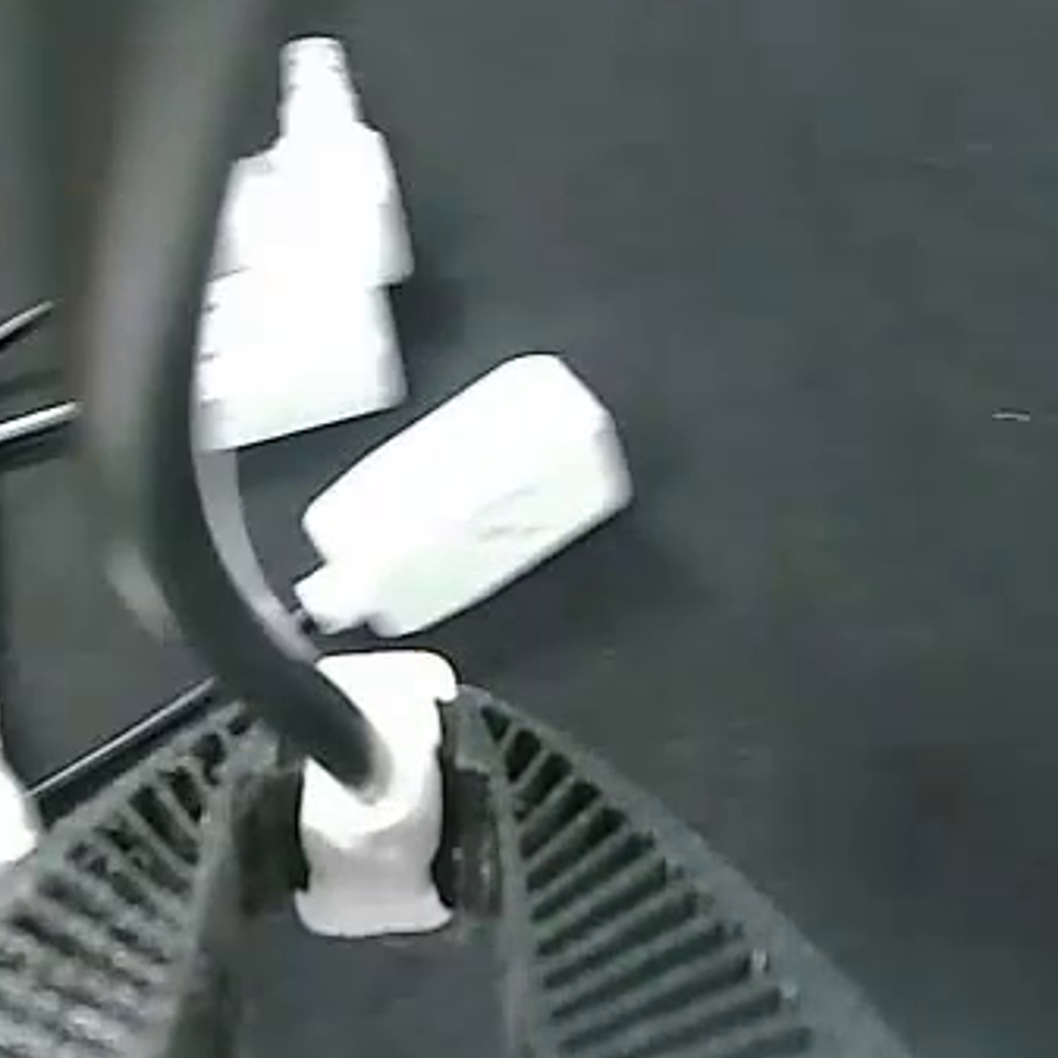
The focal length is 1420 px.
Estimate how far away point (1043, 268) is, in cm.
25.8
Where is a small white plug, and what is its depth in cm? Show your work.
Location: (368, 836)
Endpoints: (372, 938), (380, 655)
Size in pixels = √((380 - 372)² + (938 - 655)²) = 283 px
Real size ≈ 2.5 cm
Distance from the camera = focal length × real size / size in pixels = 1420 × 2.5 / 283 = 12.5 cm
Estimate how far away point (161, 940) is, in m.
0.093
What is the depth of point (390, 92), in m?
0.302
